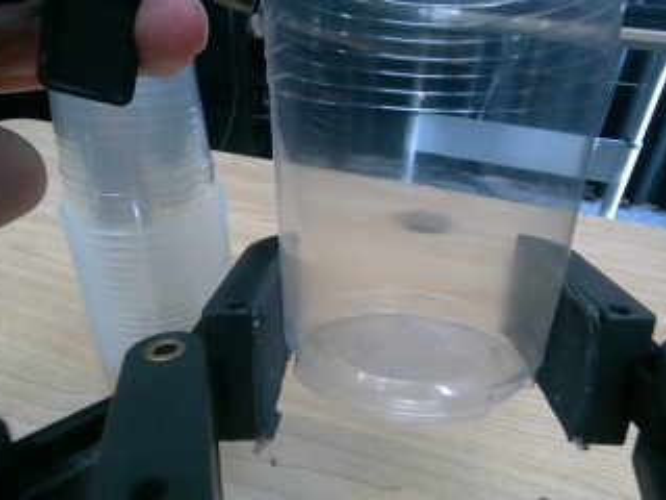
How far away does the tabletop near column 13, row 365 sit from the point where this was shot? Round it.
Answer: 24 centimetres
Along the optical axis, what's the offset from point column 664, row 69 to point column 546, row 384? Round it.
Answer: -118 centimetres
